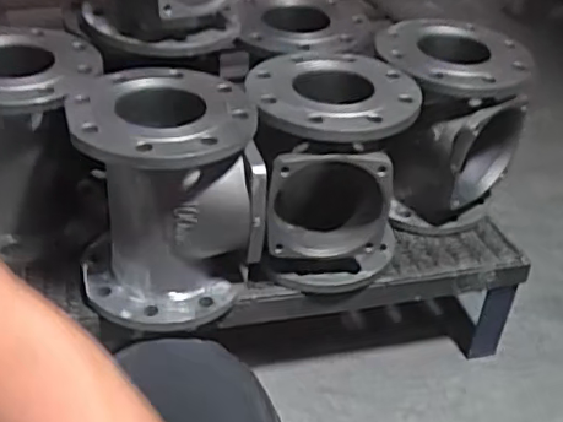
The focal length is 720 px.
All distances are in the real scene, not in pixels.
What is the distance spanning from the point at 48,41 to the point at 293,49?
324 millimetres

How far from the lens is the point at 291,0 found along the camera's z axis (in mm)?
1058

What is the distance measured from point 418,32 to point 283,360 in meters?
0.53

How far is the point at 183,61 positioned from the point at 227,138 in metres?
0.18

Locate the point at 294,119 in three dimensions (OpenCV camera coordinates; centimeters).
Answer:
(1.5, -10.4, 82.0)

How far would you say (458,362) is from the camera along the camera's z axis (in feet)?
3.72

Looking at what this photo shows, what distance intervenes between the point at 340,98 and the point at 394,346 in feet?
1.54

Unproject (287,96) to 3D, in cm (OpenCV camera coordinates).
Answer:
(0.7, -13.4, 83.8)

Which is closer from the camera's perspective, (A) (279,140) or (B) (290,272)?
(A) (279,140)

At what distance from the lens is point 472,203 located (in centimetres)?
108.6

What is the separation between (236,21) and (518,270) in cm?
52.7

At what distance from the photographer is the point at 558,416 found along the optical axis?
3.495ft

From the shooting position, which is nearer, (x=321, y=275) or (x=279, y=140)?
(x=279, y=140)

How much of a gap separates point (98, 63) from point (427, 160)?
46.5cm

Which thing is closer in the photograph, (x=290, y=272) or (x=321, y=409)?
(x=290, y=272)

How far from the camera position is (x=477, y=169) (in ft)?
3.48

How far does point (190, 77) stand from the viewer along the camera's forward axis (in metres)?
0.87

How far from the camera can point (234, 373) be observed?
0.47 metres

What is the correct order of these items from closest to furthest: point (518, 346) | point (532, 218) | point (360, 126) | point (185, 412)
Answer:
point (185, 412)
point (360, 126)
point (518, 346)
point (532, 218)

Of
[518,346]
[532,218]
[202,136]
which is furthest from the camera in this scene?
[532,218]

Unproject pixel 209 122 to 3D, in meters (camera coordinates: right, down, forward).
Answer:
(-0.078, -0.096, 0.776)

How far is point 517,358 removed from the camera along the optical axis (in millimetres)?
1155

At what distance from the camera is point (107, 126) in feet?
2.49
